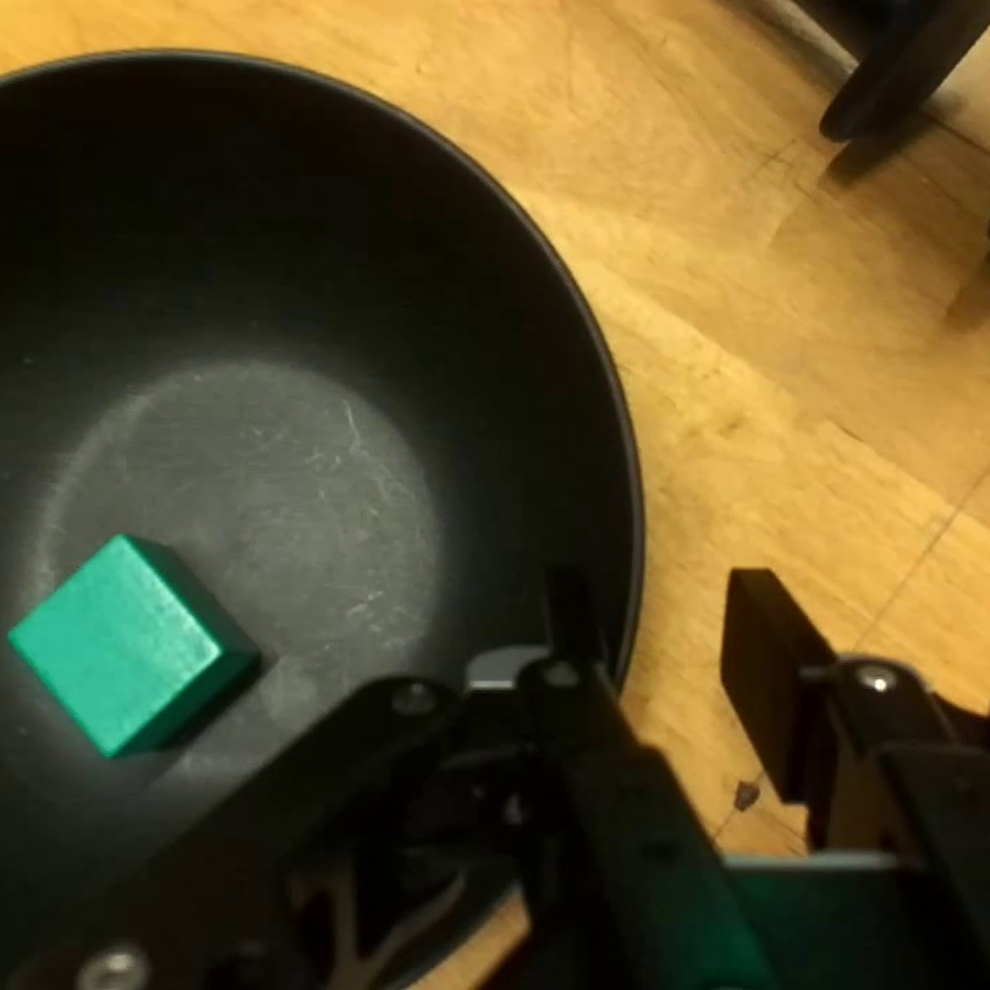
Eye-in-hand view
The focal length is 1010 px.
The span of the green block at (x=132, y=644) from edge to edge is 0.036 metres.
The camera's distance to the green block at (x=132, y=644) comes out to 0.210 metres.
